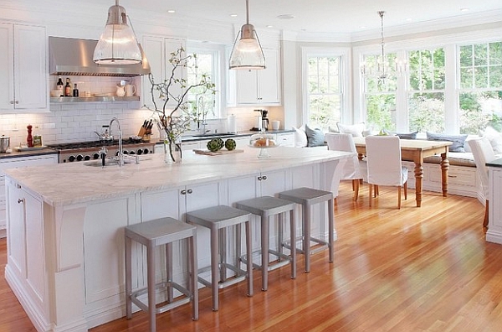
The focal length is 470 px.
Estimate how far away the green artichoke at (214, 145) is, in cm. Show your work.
Edges: (206, 145), (223, 145)
Physical span ≈ 16.4 cm
Span in the image = 223 - 206 = 17 px
Depth = focal length × physical span / span in the image = 470 × 16.4 / 17 = 453.4 cm
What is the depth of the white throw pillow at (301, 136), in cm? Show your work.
Edges: (302, 125), (304, 147)
Physical span ≈ 37.0 cm
Span in the image = √((304 - 302)² + (147 - 125)²) = 22 px
Depth = focal length × physical span / span in the image = 470 × 37.0 / 22 = 790.5 cm
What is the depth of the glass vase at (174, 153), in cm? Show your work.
Edges: (167, 139), (167, 163)
Physical span ≈ 19.9 cm
Span in the image = 163 - 139 = 24 px
Depth = focal length × physical span / span in the image = 470 × 19.9 / 24 = 389.7 cm
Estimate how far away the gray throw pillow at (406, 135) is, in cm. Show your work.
Edges: (395, 134), (418, 132)
Physical span ≈ 37.2 cm
Span in the image = √((418 - 395)² + (134 - 132)²) = 23 px
Depth = focal length × physical span / span in the image = 470 × 37.2 / 23 = 760.2 cm
